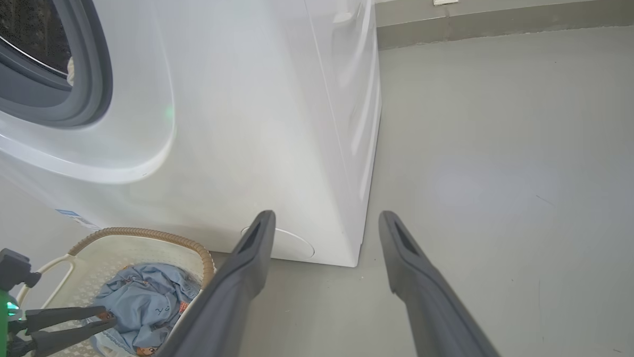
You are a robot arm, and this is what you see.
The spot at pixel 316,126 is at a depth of 19.4 cm.
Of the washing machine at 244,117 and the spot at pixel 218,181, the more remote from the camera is the spot at pixel 218,181.
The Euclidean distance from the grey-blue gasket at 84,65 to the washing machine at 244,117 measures 14.4 cm.
